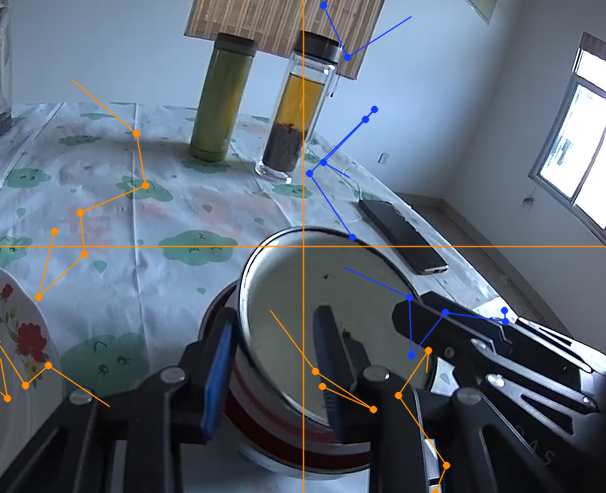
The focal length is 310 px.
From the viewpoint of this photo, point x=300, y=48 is 34.5 centimeters away.
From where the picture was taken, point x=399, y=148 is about 252.5 centimeters away.
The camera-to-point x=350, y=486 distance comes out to 14.9 centimeters.
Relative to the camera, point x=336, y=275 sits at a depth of 17.7 centimeters.
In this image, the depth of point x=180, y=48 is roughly 130.4 centimeters.
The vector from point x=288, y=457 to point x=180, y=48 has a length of 176.4 centimeters.
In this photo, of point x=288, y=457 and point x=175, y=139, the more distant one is point x=175, y=139.
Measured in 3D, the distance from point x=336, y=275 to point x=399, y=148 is 263.4 centimeters.
